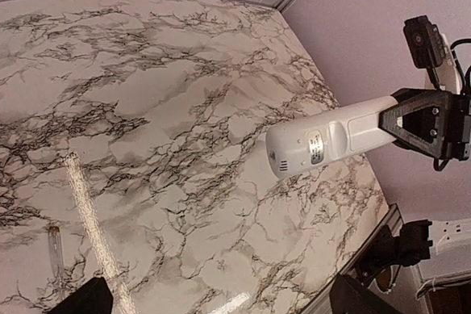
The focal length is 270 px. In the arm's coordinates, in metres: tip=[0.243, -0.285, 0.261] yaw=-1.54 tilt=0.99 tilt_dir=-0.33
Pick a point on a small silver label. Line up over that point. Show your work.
Small silver label: at (315, 144)
Going straight down, the gripper lands at: (124, 284)
Gap right in the picture: about 0.102 m
Gap up in the picture: about 0.104 m
Picture right, in the arm's axes = (cos(yaw), sin(yaw)) = (cos(-1.54), sin(-1.54)) = (0.031, -1.000)
Picture up, in the arm's axes = (-sin(yaw), cos(yaw)) = (1.000, 0.031)
Move = gap right * picture right + gap up * picture up = 0.102 * (0.031, -1.000) + 0.104 * (1.000, 0.031) = (0.107, -0.099) m
New position = tip + move = (0.243, -0.285) + (0.107, -0.099) = (0.350, -0.384) m
Distance to move = sqrt(0.107^2 + (-0.099)^2) = 0.146 m
Already lined up (within 0.02 m)? 0.146 >= 0.02, so no
